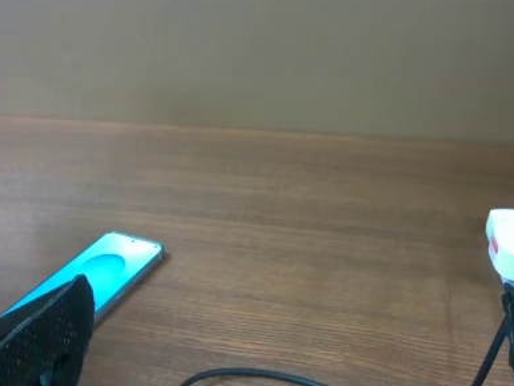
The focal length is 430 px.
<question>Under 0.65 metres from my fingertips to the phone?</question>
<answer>Yes</answer>
